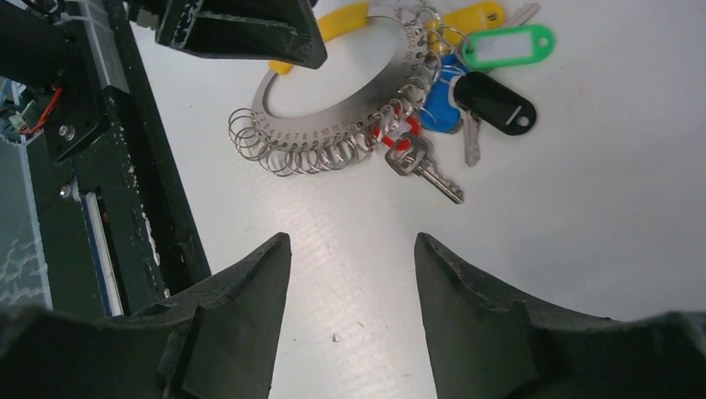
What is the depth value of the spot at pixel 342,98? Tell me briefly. The spot at pixel 342,98 sits 24.0 cm from the camera.
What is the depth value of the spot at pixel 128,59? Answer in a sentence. The spot at pixel 128,59 has a depth from the camera of 33.4 cm.
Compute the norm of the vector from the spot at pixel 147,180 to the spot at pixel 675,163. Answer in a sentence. The 3D distance between the spot at pixel 147,180 and the spot at pixel 675,163 comes to 35.2 cm.
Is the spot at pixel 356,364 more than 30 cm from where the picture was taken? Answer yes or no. no
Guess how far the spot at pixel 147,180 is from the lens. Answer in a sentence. Looking through the camera, the spot at pixel 147,180 is about 29.7 cm away.
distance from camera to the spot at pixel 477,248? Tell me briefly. The depth of the spot at pixel 477,248 is 19.5 cm.
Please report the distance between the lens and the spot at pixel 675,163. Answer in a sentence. The distance from the camera to the spot at pixel 675,163 comes out to 17.0 cm.
